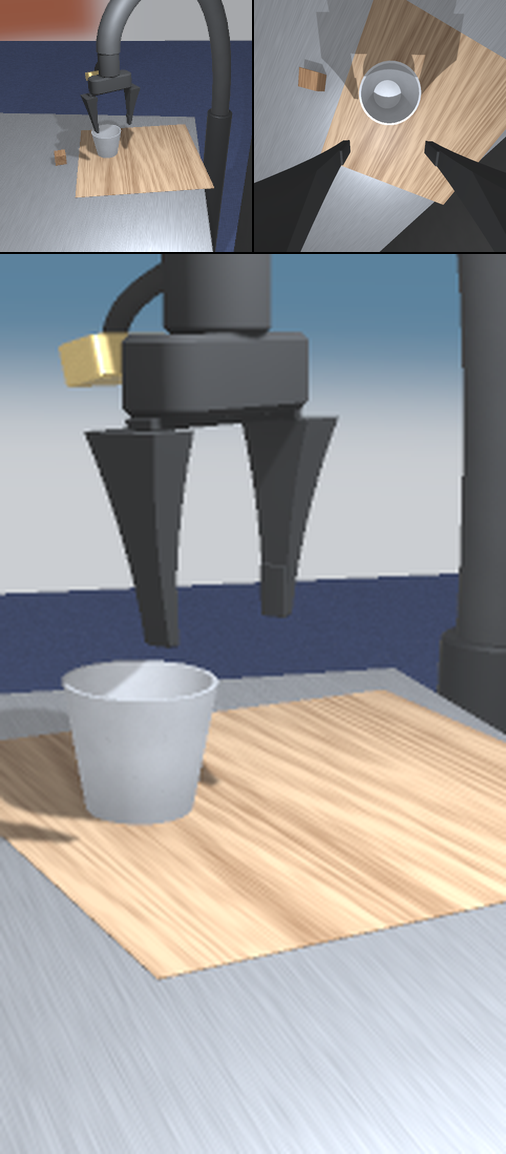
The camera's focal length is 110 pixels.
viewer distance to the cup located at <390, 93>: 234 millimeters.
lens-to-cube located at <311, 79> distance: 201 millimeters.
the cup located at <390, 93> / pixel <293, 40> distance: 211 millimeters.
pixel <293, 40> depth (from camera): 213 millimeters.
